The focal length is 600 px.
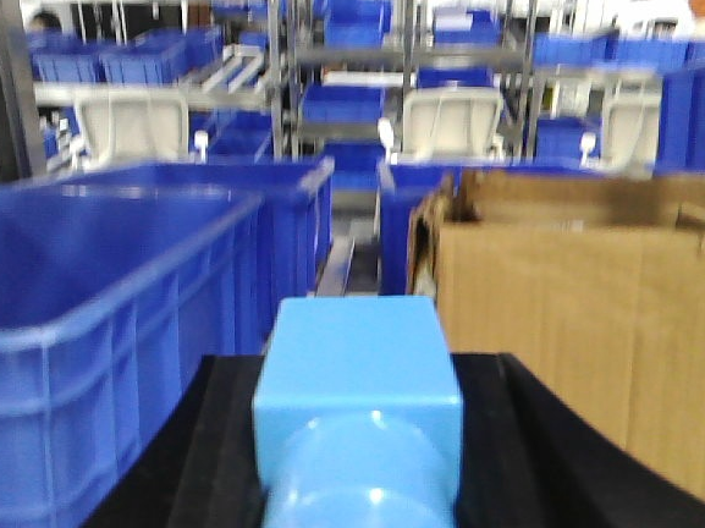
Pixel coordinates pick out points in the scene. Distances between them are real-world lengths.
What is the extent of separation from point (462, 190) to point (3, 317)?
0.497 m

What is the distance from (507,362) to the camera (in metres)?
0.106

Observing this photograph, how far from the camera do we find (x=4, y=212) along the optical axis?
0.629 m

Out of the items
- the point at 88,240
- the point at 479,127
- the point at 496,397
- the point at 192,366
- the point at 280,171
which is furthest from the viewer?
the point at 479,127

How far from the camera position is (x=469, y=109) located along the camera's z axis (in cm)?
223.1

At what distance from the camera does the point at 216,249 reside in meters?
0.440

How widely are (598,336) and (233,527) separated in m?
0.283

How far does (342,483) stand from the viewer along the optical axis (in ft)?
0.254

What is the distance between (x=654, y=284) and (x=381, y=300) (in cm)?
24.4

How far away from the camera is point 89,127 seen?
2.110 metres

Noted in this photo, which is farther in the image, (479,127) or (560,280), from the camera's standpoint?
(479,127)

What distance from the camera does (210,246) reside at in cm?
41.7

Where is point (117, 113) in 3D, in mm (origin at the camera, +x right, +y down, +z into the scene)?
(-815, -526, 2087)

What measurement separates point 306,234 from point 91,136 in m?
1.731

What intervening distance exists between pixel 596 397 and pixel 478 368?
25.0 cm

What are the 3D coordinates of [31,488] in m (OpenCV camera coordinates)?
(-0.125, 0.087, 0.242)

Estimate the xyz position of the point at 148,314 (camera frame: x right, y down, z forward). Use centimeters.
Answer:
(-10.3, 2.6, 30.8)

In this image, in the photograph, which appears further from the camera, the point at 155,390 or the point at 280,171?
the point at 280,171

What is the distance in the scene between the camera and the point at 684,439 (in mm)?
323

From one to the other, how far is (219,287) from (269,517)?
0.387 meters

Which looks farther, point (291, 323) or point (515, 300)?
point (515, 300)

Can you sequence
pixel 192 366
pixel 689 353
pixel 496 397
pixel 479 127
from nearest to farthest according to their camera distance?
pixel 496 397
pixel 689 353
pixel 192 366
pixel 479 127

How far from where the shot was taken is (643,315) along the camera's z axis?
312 millimetres
